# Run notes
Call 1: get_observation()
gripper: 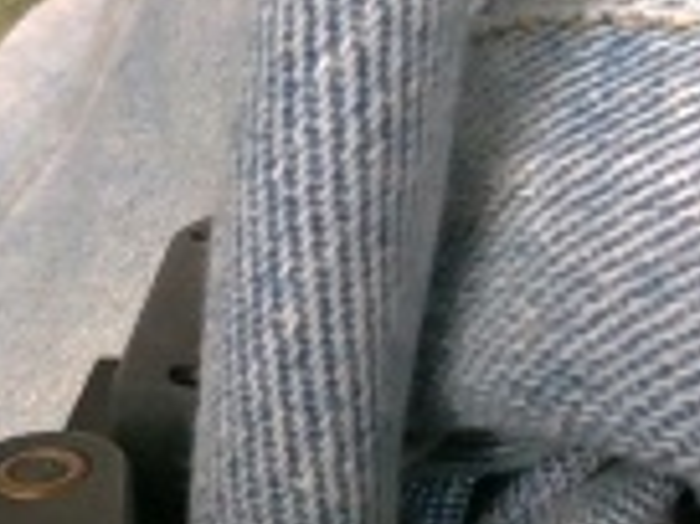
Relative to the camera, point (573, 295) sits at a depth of 6.6 centimeters.
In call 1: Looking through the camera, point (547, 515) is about 7.5 centimeters away.
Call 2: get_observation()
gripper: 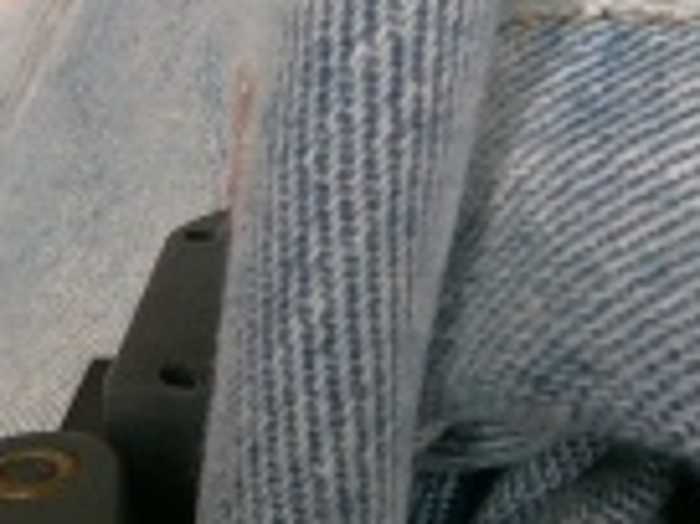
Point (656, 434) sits 6.7 centimeters from the camera.
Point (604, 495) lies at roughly 7.5 centimeters from the camera.
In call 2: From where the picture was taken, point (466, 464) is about 7.6 centimeters away.
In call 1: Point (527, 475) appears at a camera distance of 7.7 centimeters.
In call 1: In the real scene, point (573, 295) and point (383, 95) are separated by 1.7 centimeters, point to point.
